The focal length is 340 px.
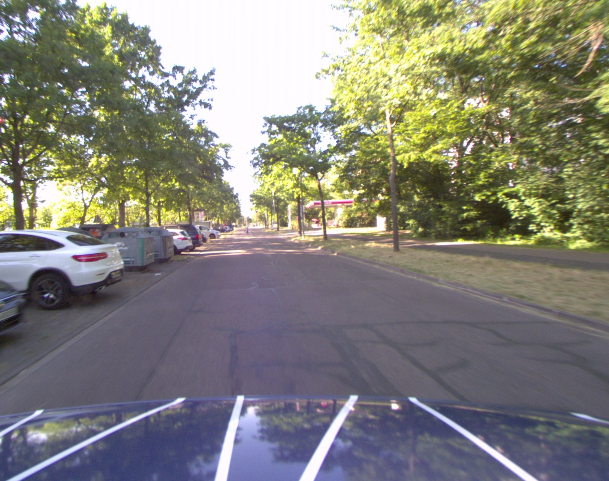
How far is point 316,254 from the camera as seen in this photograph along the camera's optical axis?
16.6 m

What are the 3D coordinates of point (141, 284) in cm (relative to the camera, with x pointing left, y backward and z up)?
(496, -942, -134)

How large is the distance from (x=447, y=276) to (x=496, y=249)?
6.44 meters

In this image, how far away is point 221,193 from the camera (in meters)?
62.3

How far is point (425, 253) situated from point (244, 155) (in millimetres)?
17908

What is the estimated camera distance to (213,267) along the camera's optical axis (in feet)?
42.7

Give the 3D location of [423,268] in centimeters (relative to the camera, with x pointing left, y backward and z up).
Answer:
(-327, -1058, -79)

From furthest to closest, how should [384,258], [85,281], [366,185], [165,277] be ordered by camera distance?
1. [366,185]
2. [384,258]
3. [165,277]
4. [85,281]

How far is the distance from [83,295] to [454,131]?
19.5 meters

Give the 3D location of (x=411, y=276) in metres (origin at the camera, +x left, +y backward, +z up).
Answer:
(-2.86, -10.31, -1.02)

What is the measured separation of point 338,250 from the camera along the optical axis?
18.1m

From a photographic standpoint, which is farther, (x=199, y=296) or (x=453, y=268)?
(x=453, y=268)

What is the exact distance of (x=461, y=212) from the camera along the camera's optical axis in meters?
20.3

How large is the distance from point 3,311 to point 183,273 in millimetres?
7835

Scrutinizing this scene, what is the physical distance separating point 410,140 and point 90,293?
58.8ft

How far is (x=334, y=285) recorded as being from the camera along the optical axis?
333 inches

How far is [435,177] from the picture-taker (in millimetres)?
21580

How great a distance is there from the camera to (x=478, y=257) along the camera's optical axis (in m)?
11.7

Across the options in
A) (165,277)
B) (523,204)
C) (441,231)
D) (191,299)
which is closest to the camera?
(191,299)

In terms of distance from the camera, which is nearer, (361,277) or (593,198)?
(361,277)

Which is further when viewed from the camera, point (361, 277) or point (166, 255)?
point (166, 255)

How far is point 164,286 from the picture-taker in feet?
30.7

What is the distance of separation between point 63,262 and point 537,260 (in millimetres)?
12892
